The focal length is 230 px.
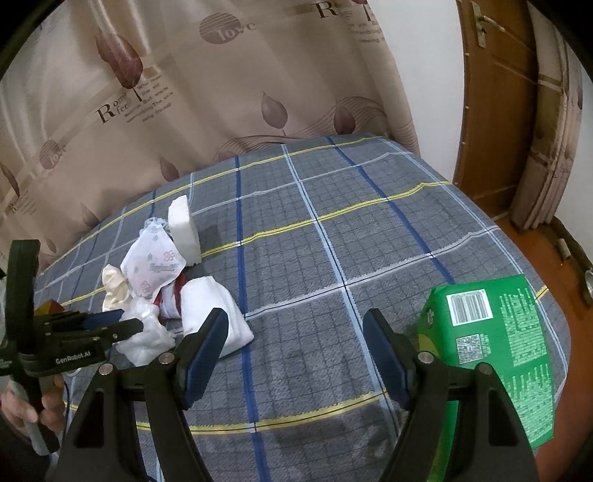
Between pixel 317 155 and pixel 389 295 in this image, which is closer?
pixel 389 295

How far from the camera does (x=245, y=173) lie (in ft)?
1.379

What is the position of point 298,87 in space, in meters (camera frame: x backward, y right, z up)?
(-0.384, 0.008, 0.341)

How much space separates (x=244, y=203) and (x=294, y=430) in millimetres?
315

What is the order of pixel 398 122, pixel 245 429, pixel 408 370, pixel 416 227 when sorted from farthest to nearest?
1. pixel 398 122
2. pixel 416 227
3. pixel 245 429
4. pixel 408 370

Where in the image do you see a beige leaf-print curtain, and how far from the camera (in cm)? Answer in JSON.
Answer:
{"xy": [222, 111], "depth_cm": 38.9}

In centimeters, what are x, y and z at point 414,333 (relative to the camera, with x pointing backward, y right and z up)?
(-16.7, 10.1, -6.9)

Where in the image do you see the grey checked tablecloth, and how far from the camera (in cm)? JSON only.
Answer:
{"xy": [334, 260], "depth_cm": 24.1}

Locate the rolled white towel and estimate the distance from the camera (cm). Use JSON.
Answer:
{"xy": [204, 297], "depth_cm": 19.8}

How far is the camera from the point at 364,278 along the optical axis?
8.53 inches

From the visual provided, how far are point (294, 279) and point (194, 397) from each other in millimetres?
179

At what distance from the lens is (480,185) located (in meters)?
0.710

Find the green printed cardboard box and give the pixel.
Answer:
[493, 341]

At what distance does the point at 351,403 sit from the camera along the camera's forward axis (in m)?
0.143

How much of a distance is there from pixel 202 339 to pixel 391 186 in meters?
0.314

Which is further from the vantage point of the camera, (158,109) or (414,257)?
(158,109)

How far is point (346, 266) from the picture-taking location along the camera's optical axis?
0.232 meters

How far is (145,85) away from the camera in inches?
10.19

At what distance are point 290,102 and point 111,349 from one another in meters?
0.540

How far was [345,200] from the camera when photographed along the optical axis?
1.004 feet

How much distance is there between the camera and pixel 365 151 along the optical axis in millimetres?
397
